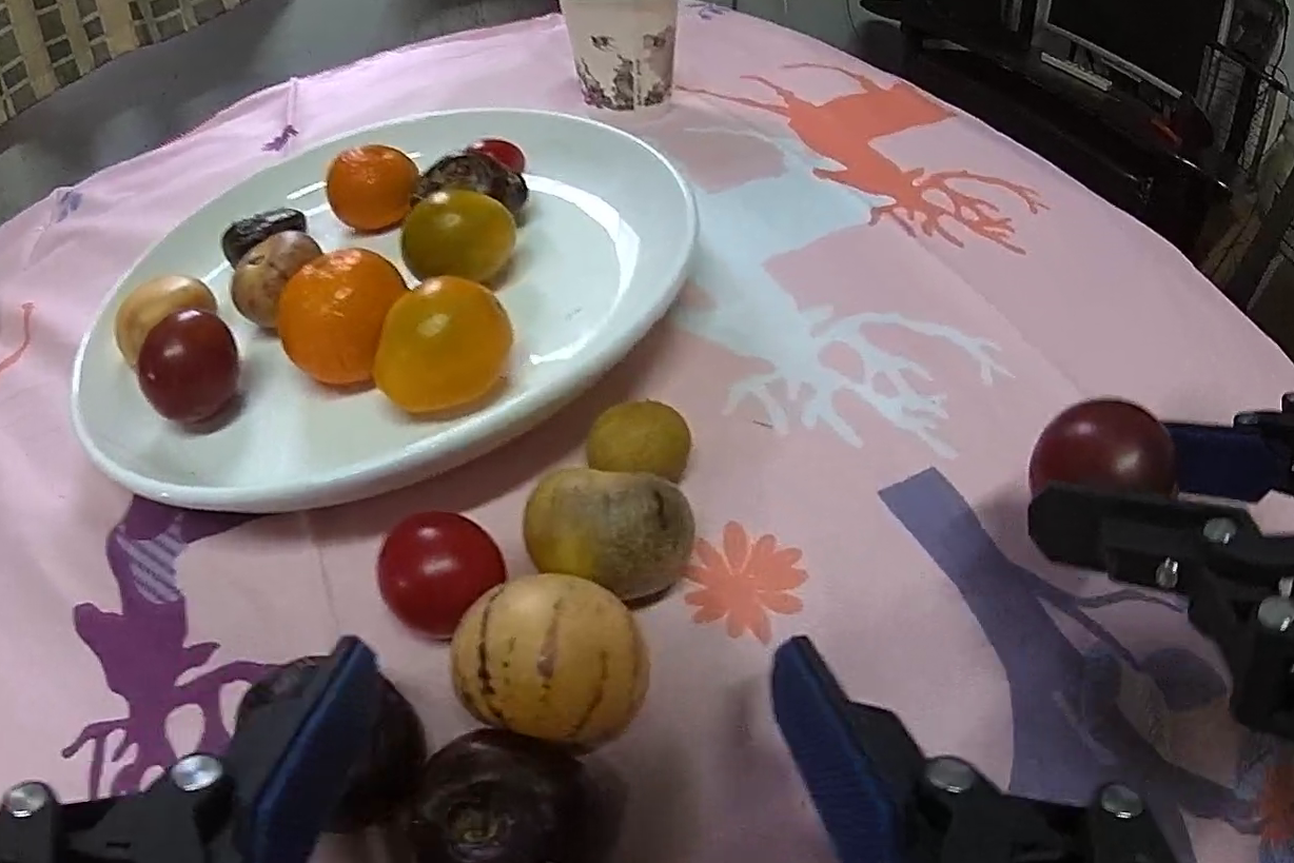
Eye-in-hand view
Q: First claim: the paper cup is closer to the camera than the dark purple fruit at pixel <505, 822>. Second claim: the dark purple fruit at pixel <505, 822> is closer to the camera than the paper cup. Which should be accepted, the second claim or the first claim?
A: The second claim
Q: If a flash went off at the camera, which object would its light reach last, the paper cup or the brownish-yellow fruit at pixel <610, 532>?
A: The paper cup
